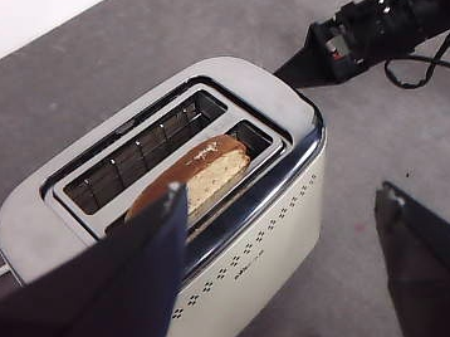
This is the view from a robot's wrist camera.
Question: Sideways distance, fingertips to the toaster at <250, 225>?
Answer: 2.4 cm left

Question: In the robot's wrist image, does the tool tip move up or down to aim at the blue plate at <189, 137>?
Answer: I don't see the blue plate anywhere in the frame.

